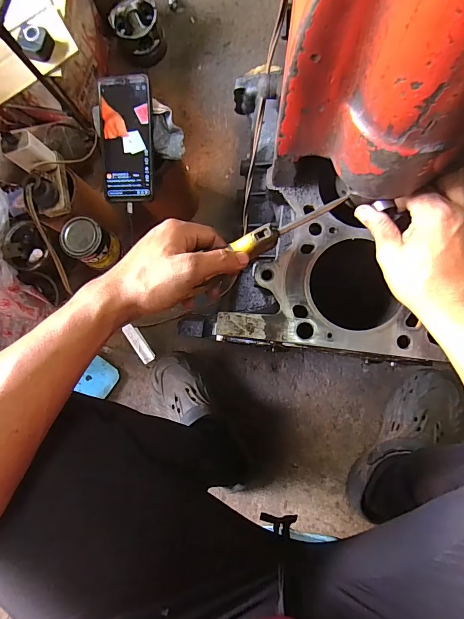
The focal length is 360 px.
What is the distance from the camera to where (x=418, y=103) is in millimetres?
202

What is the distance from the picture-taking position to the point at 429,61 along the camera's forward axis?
0.581 feet

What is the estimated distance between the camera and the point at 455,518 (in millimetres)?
333

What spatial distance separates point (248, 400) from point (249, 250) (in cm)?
40.8

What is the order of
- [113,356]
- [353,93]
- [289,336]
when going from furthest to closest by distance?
[113,356] > [289,336] > [353,93]

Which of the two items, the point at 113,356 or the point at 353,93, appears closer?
the point at 353,93

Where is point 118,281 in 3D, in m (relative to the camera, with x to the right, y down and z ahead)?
(-0.089, -0.022, 0.281)

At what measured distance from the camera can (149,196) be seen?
530 millimetres

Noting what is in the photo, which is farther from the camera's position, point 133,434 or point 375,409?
point 375,409

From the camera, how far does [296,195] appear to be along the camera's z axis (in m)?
0.38

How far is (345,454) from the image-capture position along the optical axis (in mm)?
642

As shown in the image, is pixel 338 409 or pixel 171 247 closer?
pixel 171 247

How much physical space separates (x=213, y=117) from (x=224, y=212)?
20.7cm

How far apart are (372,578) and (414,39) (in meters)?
0.42

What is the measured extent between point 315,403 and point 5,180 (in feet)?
2.37

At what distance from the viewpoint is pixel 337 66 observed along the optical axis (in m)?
0.22

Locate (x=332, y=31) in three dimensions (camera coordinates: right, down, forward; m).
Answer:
(0.054, -0.150, 0.199)

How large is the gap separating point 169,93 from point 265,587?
0.86m

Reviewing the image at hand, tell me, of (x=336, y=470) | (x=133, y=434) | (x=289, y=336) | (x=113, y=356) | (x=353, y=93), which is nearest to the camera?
(x=353, y=93)

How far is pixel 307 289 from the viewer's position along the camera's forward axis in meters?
0.37

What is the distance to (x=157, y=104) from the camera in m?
0.51

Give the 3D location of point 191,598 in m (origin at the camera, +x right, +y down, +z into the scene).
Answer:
(-0.038, 0.270, 0.332)

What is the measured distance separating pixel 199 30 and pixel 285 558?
3.120 ft
